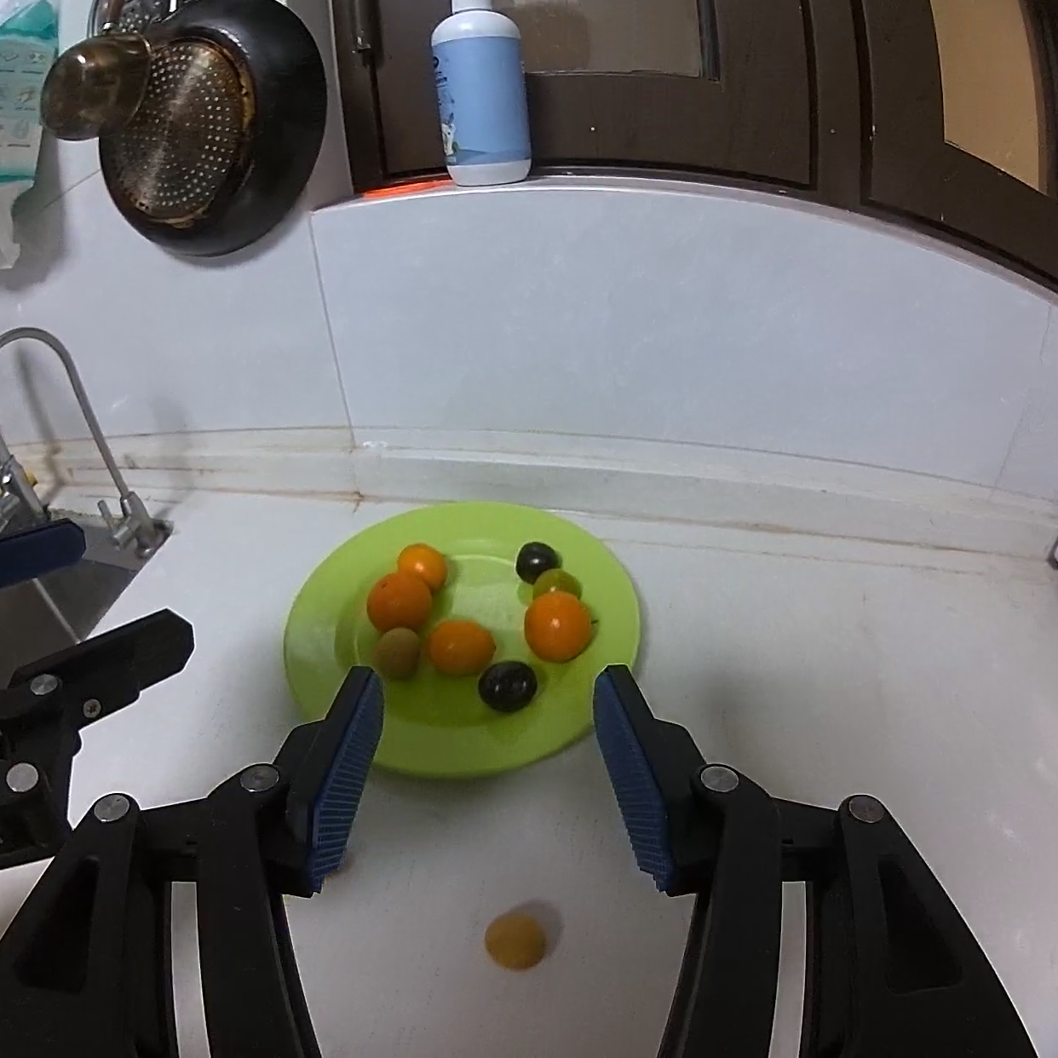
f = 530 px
<question>I'm curious, is the larger orange located at (397, 602) narrower than 20 mm?</question>
<answer>no</answer>
<question>With respect to the dark round fruit located at (506, 687), what is the relative position of the larger orange located at (397, 602) along the camera's left/right, up/down and forward/back axes? In millimetres, please. No need to be exact.</question>
<answer>left 64 / up 39 / forward 44</answer>
